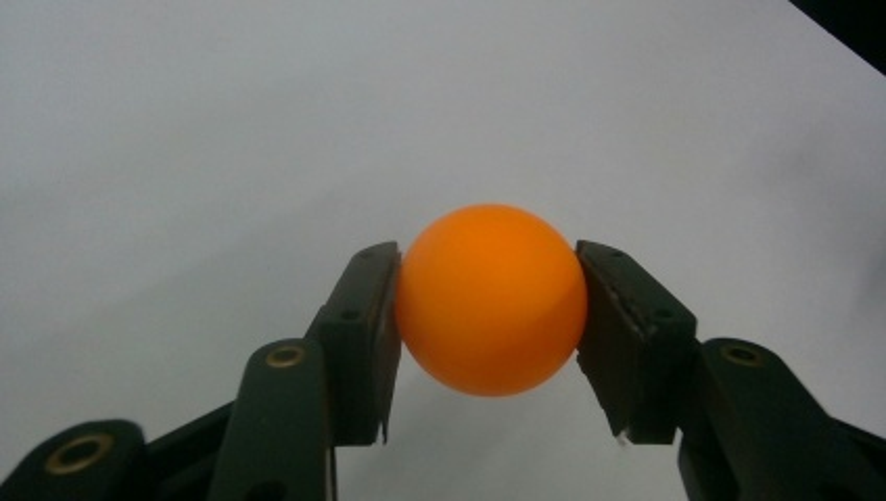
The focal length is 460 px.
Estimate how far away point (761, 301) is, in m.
0.235
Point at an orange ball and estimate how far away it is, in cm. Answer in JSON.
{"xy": [490, 305], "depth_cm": 7.7}
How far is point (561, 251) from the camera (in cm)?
8.5
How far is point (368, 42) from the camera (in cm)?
24.5
